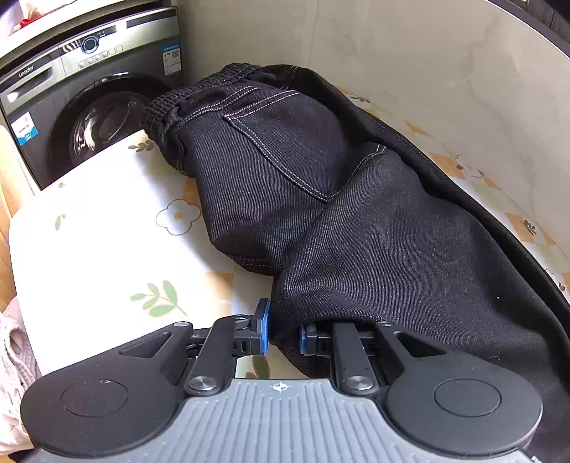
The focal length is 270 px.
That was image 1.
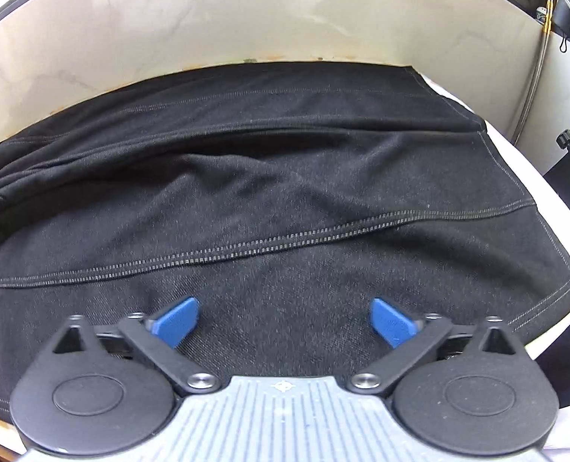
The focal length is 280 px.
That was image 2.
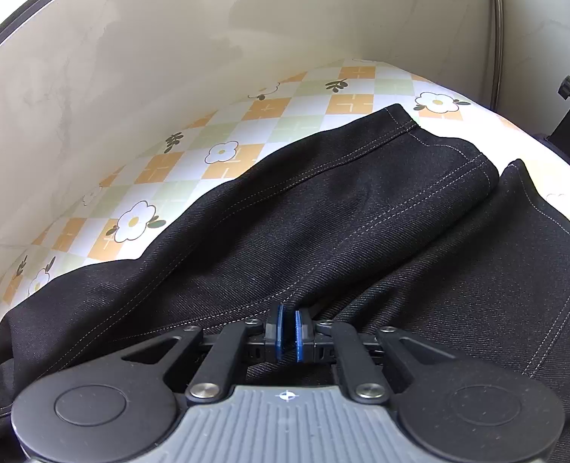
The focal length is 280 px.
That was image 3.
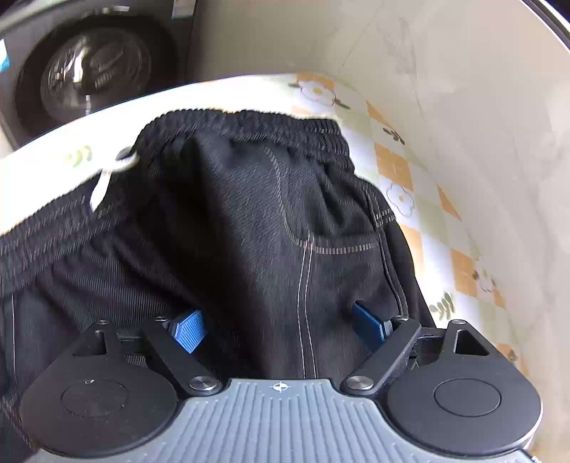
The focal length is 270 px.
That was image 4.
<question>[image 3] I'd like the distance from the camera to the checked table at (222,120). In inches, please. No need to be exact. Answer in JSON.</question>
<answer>{"answer_in": 13}</answer>
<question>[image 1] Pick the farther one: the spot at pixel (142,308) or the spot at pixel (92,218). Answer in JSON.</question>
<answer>{"answer": "spot at pixel (92,218)"}</answer>
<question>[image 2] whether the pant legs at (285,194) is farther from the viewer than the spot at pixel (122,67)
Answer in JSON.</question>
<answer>{"answer": false}</answer>
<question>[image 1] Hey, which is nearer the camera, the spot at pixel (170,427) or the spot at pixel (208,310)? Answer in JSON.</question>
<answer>{"answer": "spot at pixel (170,427)"}</answer>
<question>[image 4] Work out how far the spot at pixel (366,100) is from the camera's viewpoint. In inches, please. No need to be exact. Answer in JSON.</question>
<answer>{"answer_in": 15}</answer>
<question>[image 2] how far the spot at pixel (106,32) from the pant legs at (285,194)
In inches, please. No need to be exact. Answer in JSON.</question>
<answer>{"answer_in": 18}</answer>
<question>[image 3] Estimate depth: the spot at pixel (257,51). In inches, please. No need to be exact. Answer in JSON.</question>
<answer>{"answer_in": 13}</answer>
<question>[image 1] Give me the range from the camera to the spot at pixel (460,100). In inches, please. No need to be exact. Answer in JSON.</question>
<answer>{"answer_in": 14}</answer>
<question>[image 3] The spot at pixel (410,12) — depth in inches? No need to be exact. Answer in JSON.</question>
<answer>{"answer_in": 15}</answer>
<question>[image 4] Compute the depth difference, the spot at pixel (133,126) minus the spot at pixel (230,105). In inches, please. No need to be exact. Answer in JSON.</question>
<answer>{"answer_in": -2}</answer>
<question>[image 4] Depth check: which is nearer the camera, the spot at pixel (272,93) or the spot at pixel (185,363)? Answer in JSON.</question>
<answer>{"answer": "spot at pixel (185,363)"}</answer>
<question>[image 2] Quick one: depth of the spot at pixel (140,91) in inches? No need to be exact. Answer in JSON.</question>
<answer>{"answer_in": 13}</answer>
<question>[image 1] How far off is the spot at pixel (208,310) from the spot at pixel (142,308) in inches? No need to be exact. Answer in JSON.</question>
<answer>{"answer_in": 2}</answer>
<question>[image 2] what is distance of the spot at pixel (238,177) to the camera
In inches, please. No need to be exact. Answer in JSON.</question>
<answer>{"answer_in": 8}</answer>
